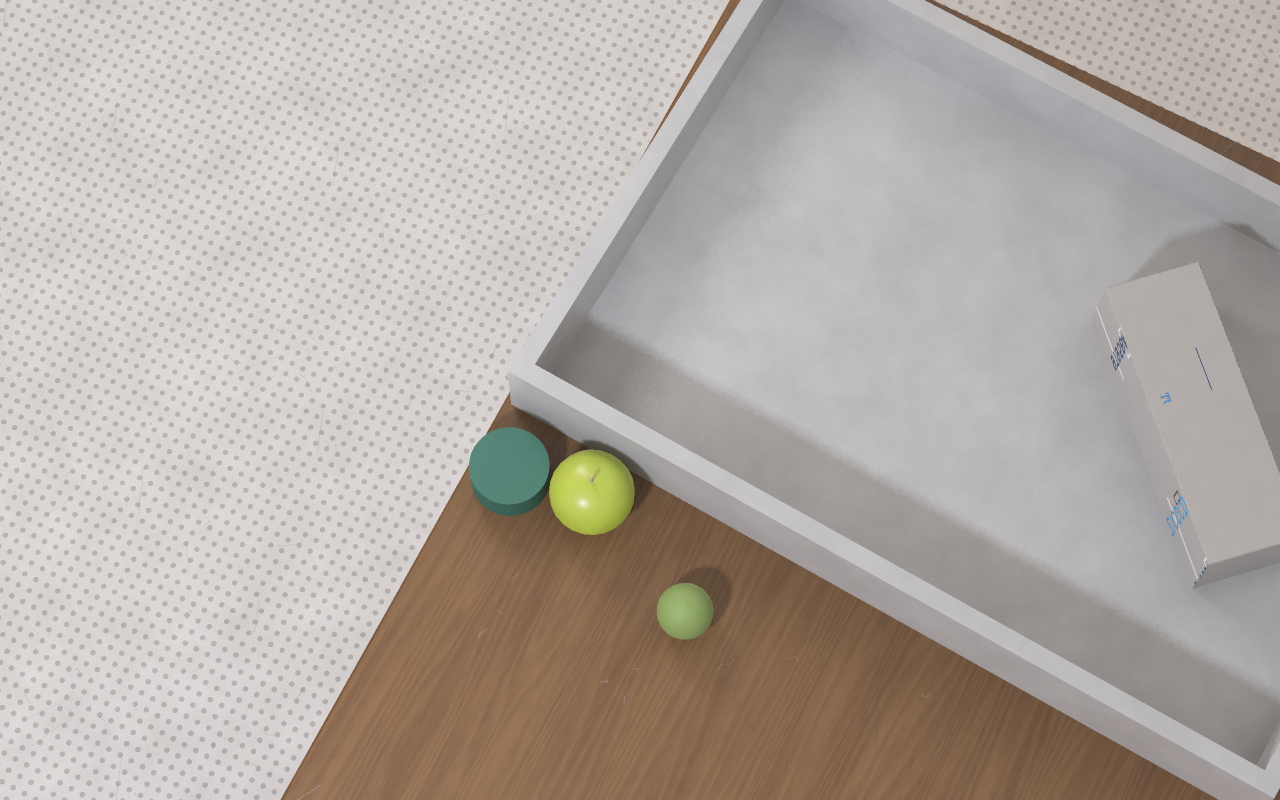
> What distance separates the point at 1041,195 from the camera?
7.2 feet
> What distance separates the box at 1193,422 from the camera?
6.8 feet
> What distance separates the ball at 685,611 from the camera?
6.8 feet
> What distance separates the cylinder at 509,471 from the camera?
6.9 feet
> What distance separates the point at 1093,642 from the camera?
6.9 feet
> What distance separates the point at 1081,378 from the camera?
7.1 feet
> What is the Euclidean distance between the ball at 685,611 and the cylinder at 509,471?
0.5 feet
